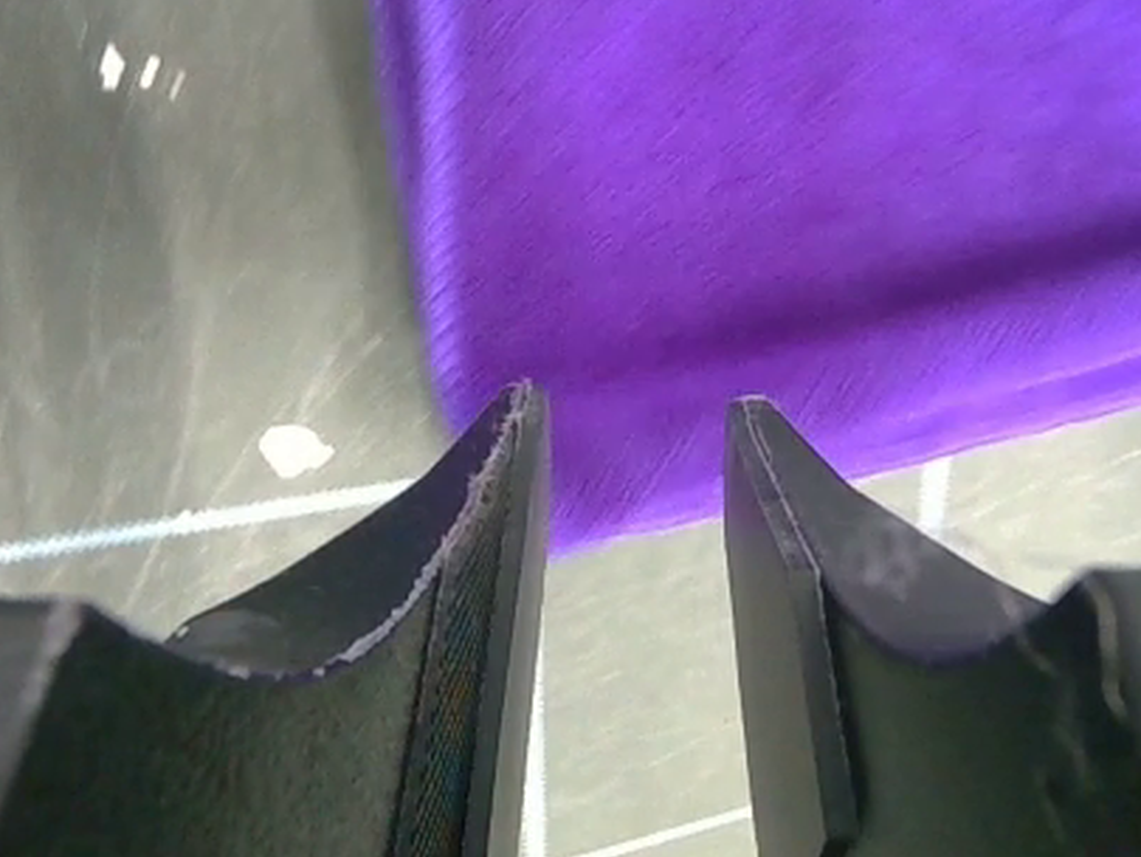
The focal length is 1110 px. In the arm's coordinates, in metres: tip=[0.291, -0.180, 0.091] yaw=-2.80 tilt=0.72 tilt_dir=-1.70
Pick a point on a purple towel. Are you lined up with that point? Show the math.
Purple towel: pixel (948, 128)
Where the gripper would land, going straight down: (505, 295)
Error right in the image ≈ 0.096 m
Error up in the image ≈ 0.028 m
Image right, in the arm's axes = (cos(yaw), sin(yaw)) = (cos(-2.80), sin(-2.80)) = (-0.942, -0.335)
Image up, in the arm's axes = (-sin(yaw), cos(yaw)) = (0.335, -0.942)
Move = error right × image right + error up × image up = 0.096 × (-0.942, -0.335) + 0.028 × (0.335, -0.942) = (-0.081, -0.059) m
New position = tip + move = (0.291, -0.180) + (-0.081, -0.059) = (0.210, -0.239) m
Distance to move = √((-0.081)² + (-0.059)²) = 0.100 m
Lined up (within 0.02 m)? 0.100 ≥ 0.02, so no
